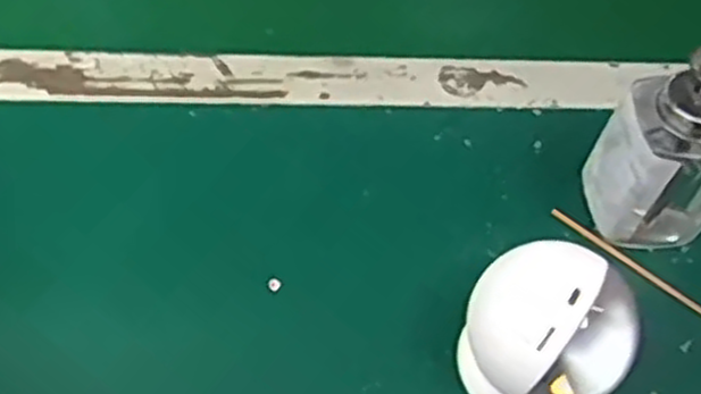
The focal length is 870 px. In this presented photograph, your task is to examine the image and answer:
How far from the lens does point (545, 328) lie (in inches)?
14.85

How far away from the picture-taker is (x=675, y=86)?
1.429 feet

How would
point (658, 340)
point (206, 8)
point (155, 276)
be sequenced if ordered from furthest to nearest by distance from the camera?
point (206, 8), point (155, 276), point (658, 340)

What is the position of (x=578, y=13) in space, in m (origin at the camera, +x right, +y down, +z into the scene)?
(0.286, -0.231, 1.082)

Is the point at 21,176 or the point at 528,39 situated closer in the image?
the point at 21,176

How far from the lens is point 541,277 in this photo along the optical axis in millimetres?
396

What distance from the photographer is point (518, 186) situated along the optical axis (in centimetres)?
50.9

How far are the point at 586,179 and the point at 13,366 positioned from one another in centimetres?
34.3

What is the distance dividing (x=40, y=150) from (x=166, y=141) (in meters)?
0.072

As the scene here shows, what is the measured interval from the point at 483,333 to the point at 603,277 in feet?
0.201

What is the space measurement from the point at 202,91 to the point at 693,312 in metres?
0.315

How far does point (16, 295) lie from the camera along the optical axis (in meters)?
0.501

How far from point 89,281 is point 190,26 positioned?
60.7 cm

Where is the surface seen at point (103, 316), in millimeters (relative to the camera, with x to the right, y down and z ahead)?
(-142, 69, 511)

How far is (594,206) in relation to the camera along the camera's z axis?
1.623 feet

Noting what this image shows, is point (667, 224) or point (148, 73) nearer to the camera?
point (667, 224)

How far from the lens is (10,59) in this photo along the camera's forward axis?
547mm

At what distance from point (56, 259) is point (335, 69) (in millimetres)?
203

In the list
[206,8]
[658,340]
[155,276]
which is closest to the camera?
[658,340]

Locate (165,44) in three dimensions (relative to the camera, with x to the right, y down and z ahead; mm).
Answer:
(-229, -188, 1081)

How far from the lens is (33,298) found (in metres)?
0.503

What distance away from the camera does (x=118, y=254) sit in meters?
0.511

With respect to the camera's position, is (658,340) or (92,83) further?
(92,83)
